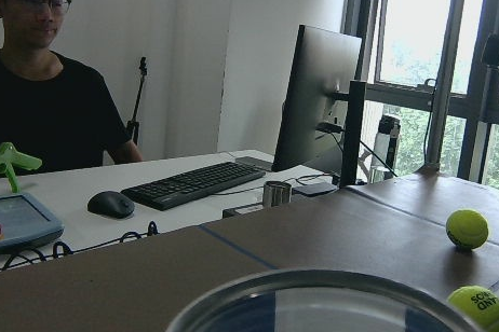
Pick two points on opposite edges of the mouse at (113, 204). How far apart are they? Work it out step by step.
Physical size ≈ 9.5 cm
Edge pixels: (89, 200), (133, 208)
Size in pixels = √((133 - 89)² + (208 - 200)²) = 45 px
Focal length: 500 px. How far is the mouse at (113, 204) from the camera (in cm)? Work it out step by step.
Depth = focal length × physical size / size in pixels = 500 × 9.5 / 45 = 105.6 cm
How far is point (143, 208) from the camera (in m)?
1.143
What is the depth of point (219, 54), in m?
2.456
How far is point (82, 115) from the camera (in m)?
1.513
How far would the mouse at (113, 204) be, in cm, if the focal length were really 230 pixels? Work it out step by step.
Depth = focal length × physical size / size in pixels = 230 × 9.5 / 45 = 48.6 cm
